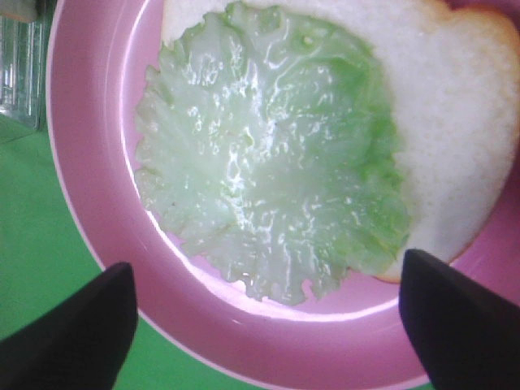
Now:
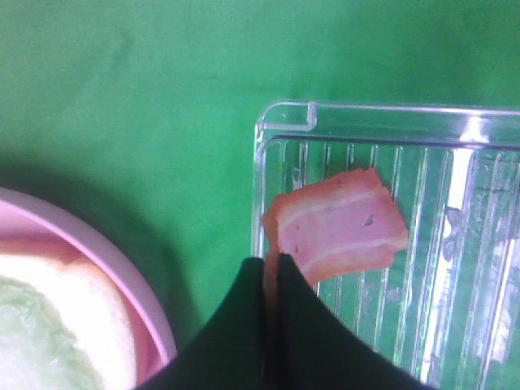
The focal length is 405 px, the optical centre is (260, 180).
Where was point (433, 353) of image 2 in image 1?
out of view
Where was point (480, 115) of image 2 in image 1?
out of view
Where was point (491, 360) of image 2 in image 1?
out of view
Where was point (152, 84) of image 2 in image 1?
out of view
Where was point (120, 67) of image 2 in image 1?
out of view
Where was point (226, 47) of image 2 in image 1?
out of view
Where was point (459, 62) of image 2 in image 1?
out of view
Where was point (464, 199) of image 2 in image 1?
out of view
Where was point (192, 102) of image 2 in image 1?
out of view
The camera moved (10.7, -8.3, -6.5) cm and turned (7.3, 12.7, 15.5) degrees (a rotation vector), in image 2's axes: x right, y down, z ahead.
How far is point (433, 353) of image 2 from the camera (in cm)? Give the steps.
Same point in image 1: out of view, so can't triangulate
Depth: about 22.0 cm
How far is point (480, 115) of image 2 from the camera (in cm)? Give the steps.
Same point in image 1: out of view, so can't triangulate
Depth: about 18.9 cm
